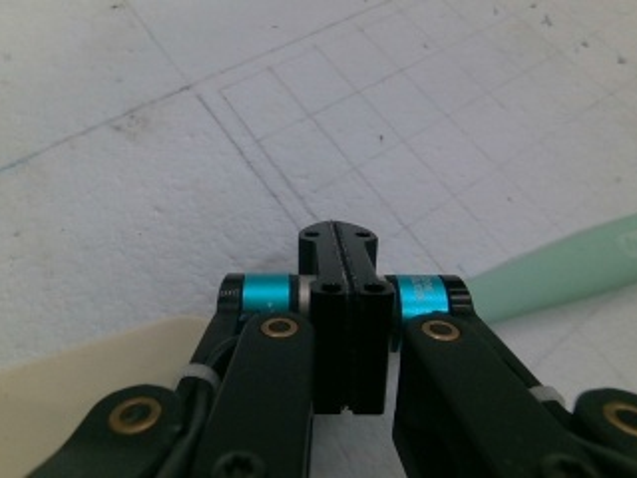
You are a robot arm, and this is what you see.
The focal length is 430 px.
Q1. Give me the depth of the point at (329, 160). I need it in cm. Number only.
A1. 13.3

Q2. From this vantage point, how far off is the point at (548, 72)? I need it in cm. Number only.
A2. 16.2

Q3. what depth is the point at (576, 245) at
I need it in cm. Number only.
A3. 12.8

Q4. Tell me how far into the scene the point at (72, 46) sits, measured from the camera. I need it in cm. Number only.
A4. 14.0

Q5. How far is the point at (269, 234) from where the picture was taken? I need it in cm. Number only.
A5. 11.9

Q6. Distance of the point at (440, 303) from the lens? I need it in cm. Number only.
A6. 8.0

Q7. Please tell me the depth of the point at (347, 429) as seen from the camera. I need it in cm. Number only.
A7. 9.8

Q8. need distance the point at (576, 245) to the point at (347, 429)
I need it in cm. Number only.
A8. 8.4

